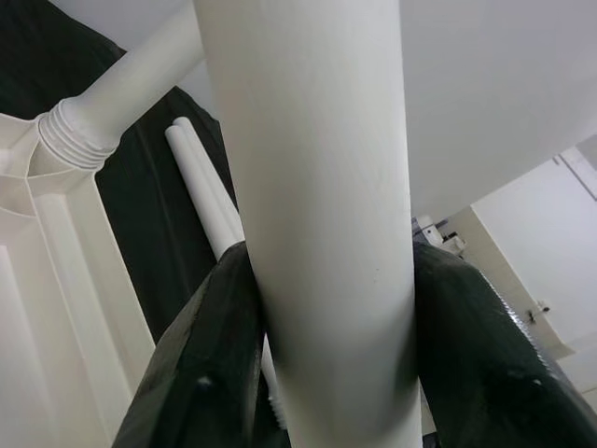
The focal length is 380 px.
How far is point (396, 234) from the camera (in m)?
0.067
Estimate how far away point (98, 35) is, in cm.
48.4
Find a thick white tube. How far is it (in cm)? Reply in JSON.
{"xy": [305, 74], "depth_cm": 5.9}
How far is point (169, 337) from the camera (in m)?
0.065
